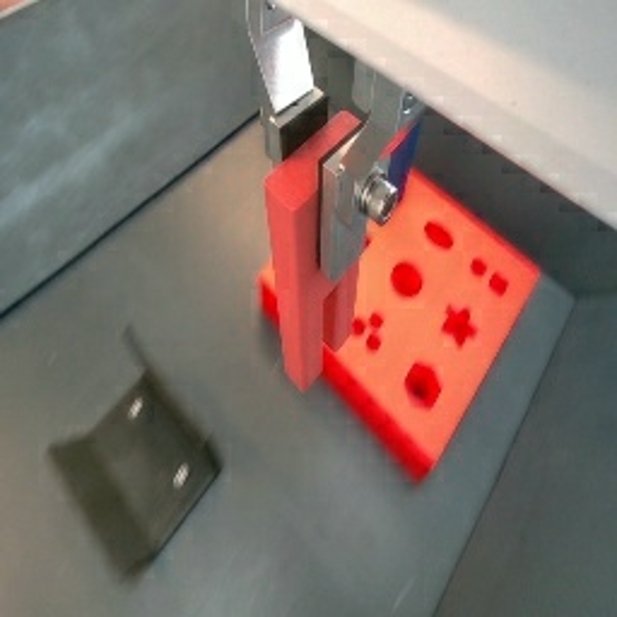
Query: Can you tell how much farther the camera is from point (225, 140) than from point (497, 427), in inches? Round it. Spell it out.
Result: Seven inches
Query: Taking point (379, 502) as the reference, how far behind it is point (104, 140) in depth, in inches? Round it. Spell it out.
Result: Five inches
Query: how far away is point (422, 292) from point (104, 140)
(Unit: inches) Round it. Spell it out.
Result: Seventeen inches
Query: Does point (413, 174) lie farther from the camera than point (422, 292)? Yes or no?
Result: Yes
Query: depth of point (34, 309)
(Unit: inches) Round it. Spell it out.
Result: Eighteen inches
